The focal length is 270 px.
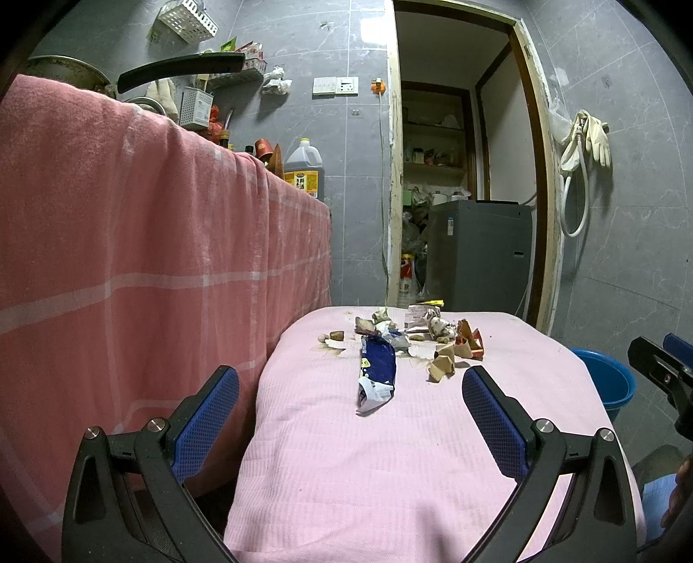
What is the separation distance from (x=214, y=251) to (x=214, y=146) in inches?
3.67

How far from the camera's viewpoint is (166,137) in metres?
0.120

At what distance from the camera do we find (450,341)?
37.6 cm

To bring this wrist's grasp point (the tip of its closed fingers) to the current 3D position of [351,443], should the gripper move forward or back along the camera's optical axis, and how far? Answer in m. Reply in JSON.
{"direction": "forward", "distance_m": 0.062}

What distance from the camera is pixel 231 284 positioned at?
24.8 centimetres

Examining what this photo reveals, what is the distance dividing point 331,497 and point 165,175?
0.244m

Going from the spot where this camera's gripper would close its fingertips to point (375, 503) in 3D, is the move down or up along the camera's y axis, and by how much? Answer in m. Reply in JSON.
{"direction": "down", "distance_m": 0.107}

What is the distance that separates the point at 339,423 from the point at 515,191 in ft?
5.921

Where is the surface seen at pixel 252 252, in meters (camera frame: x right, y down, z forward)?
(-0.107, -0.044, 0.284)

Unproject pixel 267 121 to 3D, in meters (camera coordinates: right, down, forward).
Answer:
(-0.312, -0.660, 0.840)

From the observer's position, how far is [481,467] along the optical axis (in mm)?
150

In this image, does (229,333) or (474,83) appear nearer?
(229,333)

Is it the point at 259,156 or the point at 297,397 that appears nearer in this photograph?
the point at 297,397

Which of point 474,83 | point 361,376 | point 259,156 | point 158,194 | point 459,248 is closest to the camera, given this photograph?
point 158,194

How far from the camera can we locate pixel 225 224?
0.726 ft

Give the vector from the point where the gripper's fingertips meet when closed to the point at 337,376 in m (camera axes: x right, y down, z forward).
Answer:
(-0.011, 0.060, 0.154)

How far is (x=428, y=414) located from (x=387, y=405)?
1.62 inches

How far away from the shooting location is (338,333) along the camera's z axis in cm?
37.9

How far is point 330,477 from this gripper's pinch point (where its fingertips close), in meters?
0.105

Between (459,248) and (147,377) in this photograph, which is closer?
(147,377)

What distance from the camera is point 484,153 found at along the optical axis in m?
1.778

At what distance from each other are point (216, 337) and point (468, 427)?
241 mm

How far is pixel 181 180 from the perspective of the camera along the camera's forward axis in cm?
14.6

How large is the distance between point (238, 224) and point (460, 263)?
1230 millimetres

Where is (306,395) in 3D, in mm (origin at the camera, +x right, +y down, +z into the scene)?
(-42, 105, 252)

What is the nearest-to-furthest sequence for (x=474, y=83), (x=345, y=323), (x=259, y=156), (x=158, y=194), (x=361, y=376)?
1. (x=158, y=194)
2. (x=361, y=376)
3. (x=345, y=323)
4. (x=259, y=156)
5. (x=474, y=83)

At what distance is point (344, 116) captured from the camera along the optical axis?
82.4 cm
